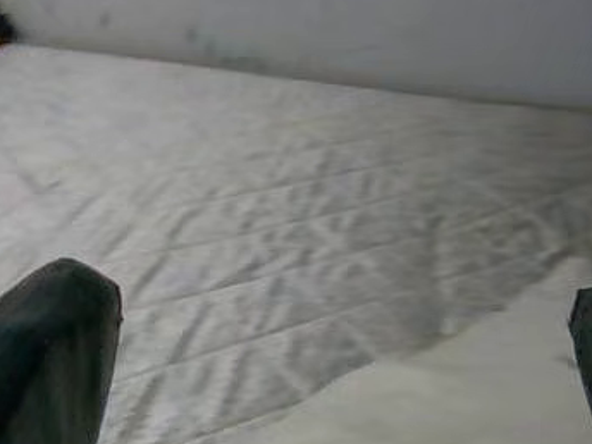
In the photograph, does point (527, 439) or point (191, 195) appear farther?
point (191, 195)

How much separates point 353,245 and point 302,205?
0.11 metres

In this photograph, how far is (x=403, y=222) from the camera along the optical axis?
36.14 inches

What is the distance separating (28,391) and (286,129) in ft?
3.64

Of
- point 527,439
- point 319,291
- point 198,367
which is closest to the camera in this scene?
point 527,439

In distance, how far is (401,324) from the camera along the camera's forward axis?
732 millimetres

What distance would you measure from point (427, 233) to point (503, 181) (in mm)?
209

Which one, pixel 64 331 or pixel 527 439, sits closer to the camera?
pixel 64 331

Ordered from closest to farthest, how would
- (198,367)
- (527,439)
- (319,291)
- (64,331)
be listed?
(64,331)
(527,439)
(198,367)
(319,291)

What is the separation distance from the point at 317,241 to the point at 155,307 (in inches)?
8.98

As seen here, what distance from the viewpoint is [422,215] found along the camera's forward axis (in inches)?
36.81

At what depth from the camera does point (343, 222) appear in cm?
90.8

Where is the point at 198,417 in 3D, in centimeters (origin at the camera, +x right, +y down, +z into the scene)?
(-8.4, 17.0, 59.9)

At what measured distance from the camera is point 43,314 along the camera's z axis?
3.08 inches

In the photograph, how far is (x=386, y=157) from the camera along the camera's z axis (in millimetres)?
1091

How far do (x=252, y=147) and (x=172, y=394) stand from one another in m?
0.55

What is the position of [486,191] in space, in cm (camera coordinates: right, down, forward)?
(27.1, -4.2, 100.4)

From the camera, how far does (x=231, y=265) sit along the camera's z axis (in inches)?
31.68

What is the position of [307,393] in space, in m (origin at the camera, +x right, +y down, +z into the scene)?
(0.011, 0.157, 0.634)

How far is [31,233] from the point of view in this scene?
842 millimetres

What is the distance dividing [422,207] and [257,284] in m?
0.29

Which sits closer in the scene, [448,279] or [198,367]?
[198,367]

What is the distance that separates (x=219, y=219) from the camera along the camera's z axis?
0.90 metres
